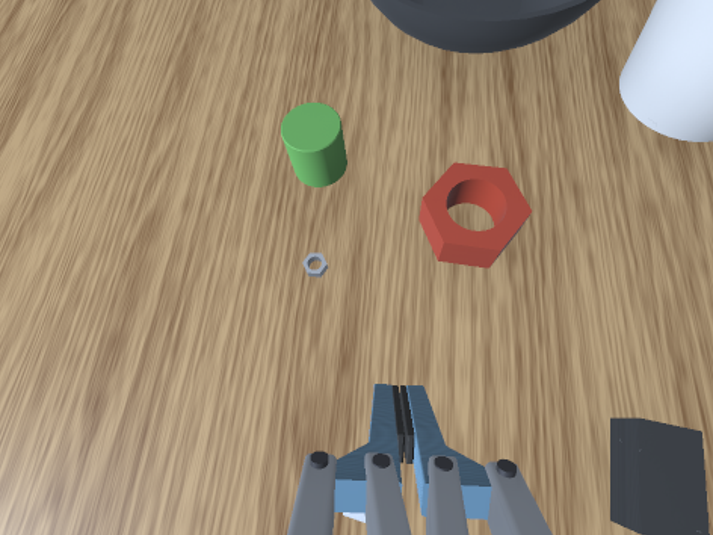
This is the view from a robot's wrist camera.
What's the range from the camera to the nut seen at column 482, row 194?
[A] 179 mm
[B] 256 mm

A

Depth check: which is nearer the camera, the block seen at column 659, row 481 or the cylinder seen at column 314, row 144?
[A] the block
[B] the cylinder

A

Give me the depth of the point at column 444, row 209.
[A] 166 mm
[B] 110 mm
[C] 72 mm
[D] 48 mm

A

